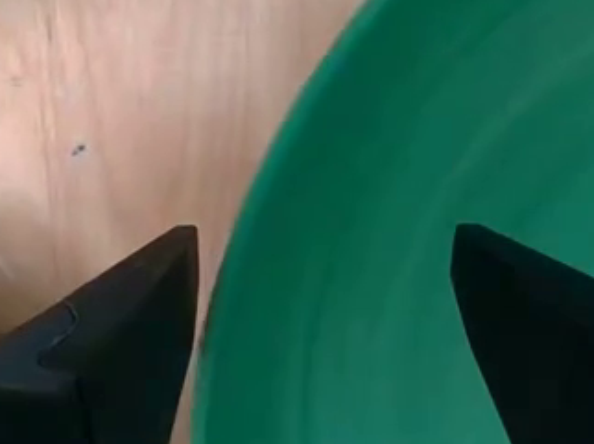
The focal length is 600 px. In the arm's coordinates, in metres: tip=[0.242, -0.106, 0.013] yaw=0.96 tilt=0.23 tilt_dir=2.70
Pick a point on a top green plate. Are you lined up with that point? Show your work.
Top green plate: at (582, 87)
Going straight down, the gripper lands at: (320, 240)
Offset right in the image: about 0.054 m
Offset up in the image: about 0.031 m
Image right, in the arm's axes = (cos(yaw), sin(yaw)) = (cos(0.96), sin(0.96)) = (0.574, 0.819)
Image up, in the arm's axes = (-sin(yaw), cos(yaw)) = (-0.819, 0.574)
Move = offset right * image right + offset up * image up = 0.054 * (0.574, 0.819) + 0.031 * (-0.819, 0.574) = (0.006, 0.062) m
New position = tip + move = (0.242, -0.106) + (0.006, 0.062) = (0.248, -0.044) m
Distance to move = sqrt(0.006^2 + 0.062^2) = 0.062 m
Lined up (within 0.02 m)? 0.062 >= 0.02, so no
